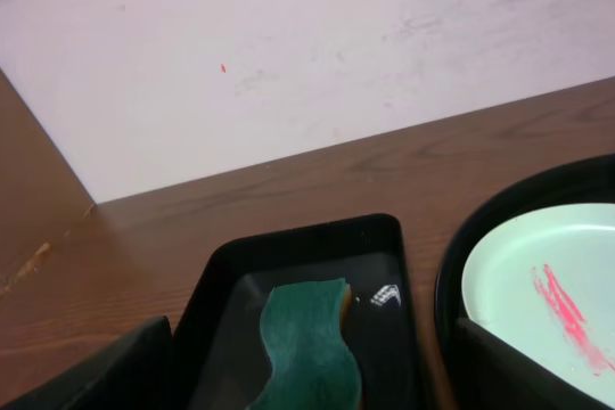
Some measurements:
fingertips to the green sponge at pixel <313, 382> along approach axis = 9.0 centimetres
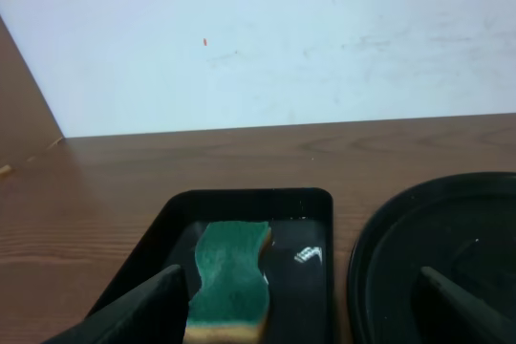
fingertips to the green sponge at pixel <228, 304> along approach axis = 10.0 centimetres
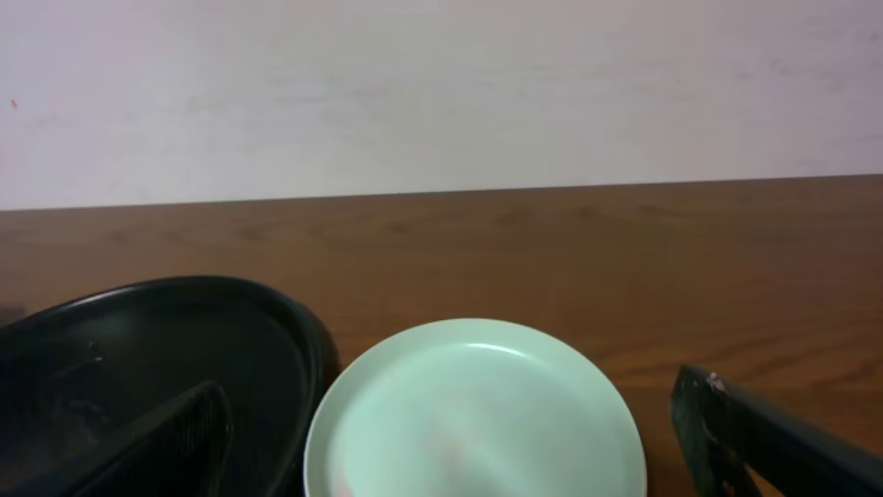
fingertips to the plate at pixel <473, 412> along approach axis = 14.7 centimetres
